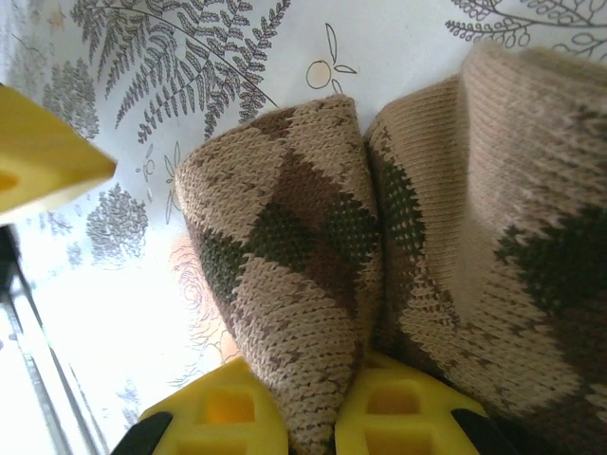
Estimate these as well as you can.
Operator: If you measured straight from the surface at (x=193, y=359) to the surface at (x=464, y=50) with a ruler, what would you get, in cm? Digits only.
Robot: 13.3
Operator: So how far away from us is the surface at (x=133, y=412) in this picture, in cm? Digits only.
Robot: 16.9
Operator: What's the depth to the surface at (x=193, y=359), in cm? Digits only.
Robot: 14.1
